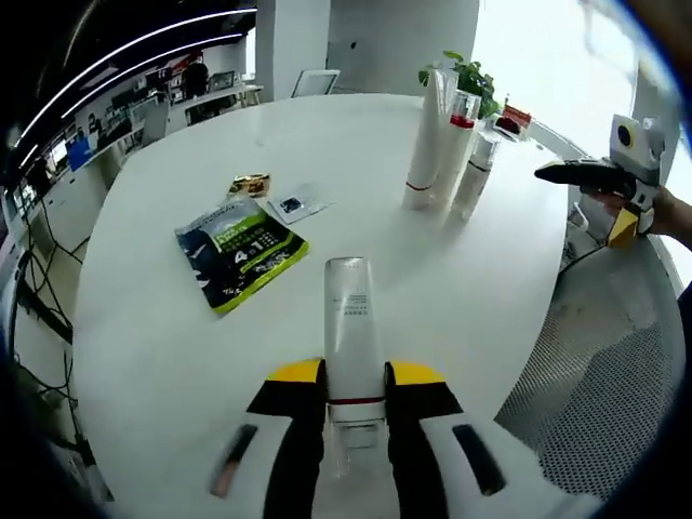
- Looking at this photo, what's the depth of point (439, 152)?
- 24.2 centimeters.
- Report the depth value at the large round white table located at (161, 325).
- 16.0 centimeters.
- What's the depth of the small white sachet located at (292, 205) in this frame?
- 28.6 centimeters.
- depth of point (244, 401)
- 13.3 centimeters.
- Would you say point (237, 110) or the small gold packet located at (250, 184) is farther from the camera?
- Point (237, 110).
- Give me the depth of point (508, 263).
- 24.4 centimeters.
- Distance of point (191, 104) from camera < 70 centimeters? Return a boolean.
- False
